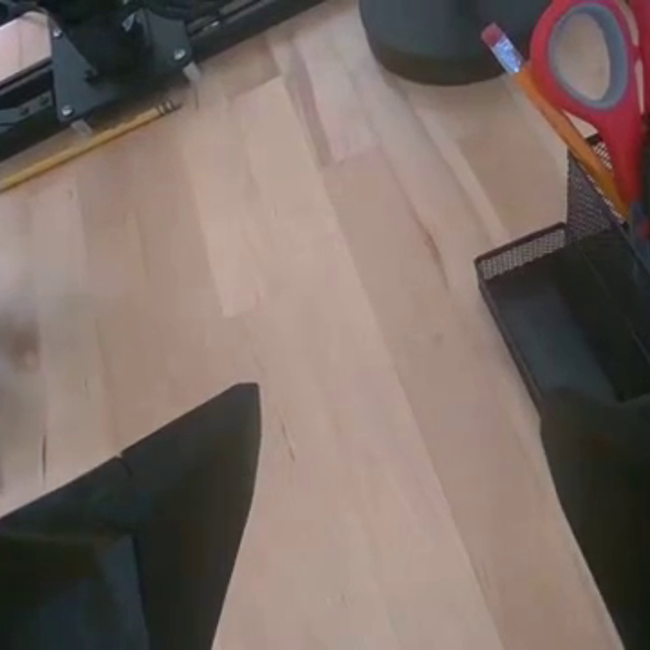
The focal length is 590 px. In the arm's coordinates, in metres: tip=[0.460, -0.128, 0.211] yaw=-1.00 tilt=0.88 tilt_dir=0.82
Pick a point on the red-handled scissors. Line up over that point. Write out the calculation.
Red-handled scissors: at (612, 111)
Going straight down, the gripper lands at: (494, 554)
Error right in the picture: about 0.071 m
Error up in the picture: about 0.148 m
Picture right, in the arm's axes = (cos(yaw), sin(yaw)) = (cos(-1.00), sin(-1.00)) = (0.540, -0.841)
Picture up, in the arm's axes = (-sin(yaw), cos(yaw)) = (0.841, 0.540)
Move = error right * picture right + error up * picture up = 0.071 * (0.540, -0.841) + 0.148 * (0.841, 0.540) = (0.163, 0.020) m
Goal = tip + move = (0.460, -0.128) + (0.163, 0.020) = (0.623, -0.108) m
Distance to move = sqrt(0.163^2 + 0.020^2) = 0.164 m
Already lined up (within 0.02 m)? 0.164 >= 0.02, so no
